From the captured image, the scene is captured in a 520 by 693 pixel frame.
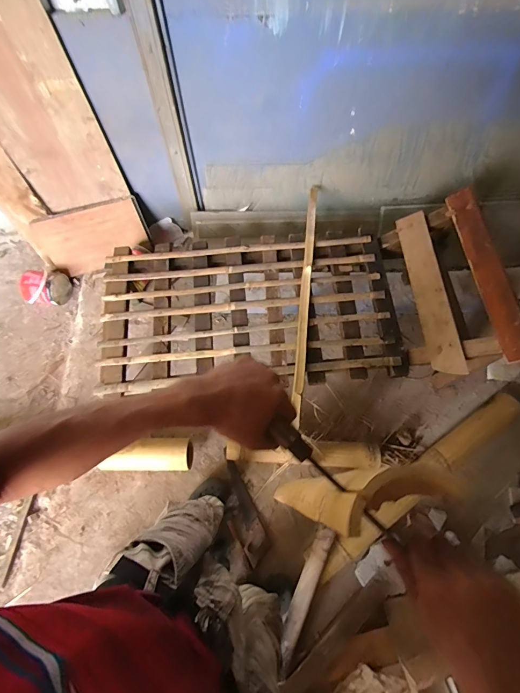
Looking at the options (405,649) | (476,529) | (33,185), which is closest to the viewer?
(405,649)

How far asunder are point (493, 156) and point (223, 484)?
1.70 m

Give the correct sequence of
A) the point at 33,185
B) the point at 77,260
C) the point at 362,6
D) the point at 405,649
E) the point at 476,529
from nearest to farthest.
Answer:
the point at 362,6, the point at 405,649, the point at 476,529, the point at 33,185, the point at 77,260

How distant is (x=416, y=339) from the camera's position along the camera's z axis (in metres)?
1.57

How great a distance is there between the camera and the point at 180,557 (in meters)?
0.54

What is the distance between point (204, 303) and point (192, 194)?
588mm

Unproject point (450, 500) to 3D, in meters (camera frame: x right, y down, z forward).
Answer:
(0.703, 0.568, 1.294)

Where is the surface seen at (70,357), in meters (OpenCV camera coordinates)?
(-0.866, 0.050, 1.606)

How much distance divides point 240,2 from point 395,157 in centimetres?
76.6

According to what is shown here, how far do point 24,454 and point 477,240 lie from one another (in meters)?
1.37

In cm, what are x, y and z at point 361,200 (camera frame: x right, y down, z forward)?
(45.4, -65.2, 157.5)

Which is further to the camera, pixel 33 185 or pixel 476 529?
pixel 33 185

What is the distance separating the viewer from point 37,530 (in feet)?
4.40

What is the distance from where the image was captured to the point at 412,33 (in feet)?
3.53

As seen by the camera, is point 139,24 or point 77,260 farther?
point 77,260

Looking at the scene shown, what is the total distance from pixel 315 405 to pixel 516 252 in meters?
1.20

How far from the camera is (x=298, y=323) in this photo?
126.3cm

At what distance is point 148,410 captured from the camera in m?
0.35

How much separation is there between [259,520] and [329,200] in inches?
53.83

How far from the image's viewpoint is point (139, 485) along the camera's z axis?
1394mm

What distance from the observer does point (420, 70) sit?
1.18 m

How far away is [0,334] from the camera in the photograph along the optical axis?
164.9cm

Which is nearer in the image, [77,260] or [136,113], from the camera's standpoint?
[136,113]
